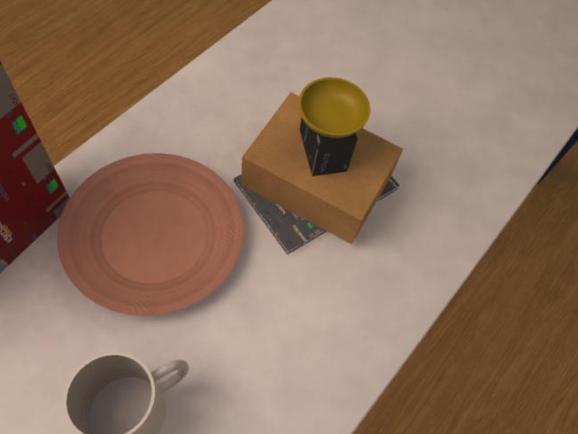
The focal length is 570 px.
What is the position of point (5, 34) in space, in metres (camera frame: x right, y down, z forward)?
(-1.005, -0.649, 2.088)

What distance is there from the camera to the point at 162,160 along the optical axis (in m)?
0.761

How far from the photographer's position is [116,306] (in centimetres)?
66.1

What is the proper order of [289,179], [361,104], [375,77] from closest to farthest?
[361,104], [289,179], [375,77]

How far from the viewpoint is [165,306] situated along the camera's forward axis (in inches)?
26.31

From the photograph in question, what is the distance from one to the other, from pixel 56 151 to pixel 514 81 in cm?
147.1

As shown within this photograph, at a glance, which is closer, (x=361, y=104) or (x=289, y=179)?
(x=361, y=104)

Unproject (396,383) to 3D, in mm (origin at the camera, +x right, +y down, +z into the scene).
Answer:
(307, 475, 1611)

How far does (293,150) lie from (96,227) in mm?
263

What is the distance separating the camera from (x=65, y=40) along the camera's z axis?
2099 millimetres

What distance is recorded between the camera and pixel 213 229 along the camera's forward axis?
73.3cm

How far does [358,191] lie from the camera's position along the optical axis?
696 mm

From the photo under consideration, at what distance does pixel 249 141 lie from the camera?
811 mm

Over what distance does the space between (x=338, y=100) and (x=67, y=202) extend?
0.354 m

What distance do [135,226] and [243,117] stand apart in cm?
22.5

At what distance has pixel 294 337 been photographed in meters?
0.683
